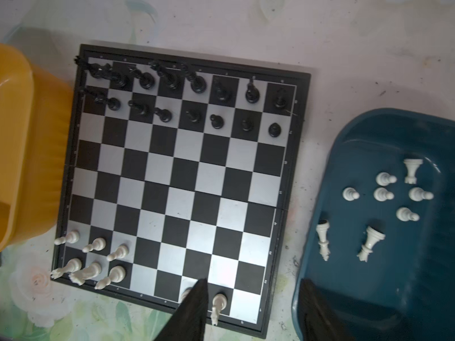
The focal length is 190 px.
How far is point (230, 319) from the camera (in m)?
0.25
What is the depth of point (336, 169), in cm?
24.8
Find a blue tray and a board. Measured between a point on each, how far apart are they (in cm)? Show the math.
Blue tray: at (399, 118), depth ≈ 18.7 cm
Board: at (177, 177), depth ≈ 25.4 cm
Offset across the image ≈ 25.0 cm
Depth offset = 25.4 - 18.7 = 6.7 cm
Straight-line distance = √(offset across the image² + depth offset²) = √(25.0² + 6.7²) = 25.9 cm
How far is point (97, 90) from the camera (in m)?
0.26
